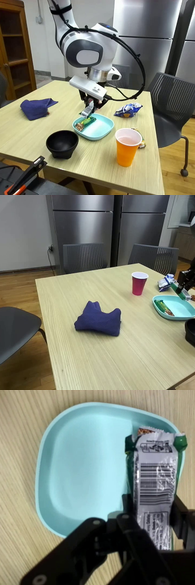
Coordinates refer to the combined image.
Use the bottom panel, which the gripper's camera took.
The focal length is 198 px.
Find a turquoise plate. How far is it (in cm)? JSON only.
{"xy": [87, 465], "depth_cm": 26.3}
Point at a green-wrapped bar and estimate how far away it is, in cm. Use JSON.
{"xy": [155, 476], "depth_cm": 14.5}
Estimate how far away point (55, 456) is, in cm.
24.5
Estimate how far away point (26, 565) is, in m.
0.311
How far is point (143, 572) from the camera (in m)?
0.073
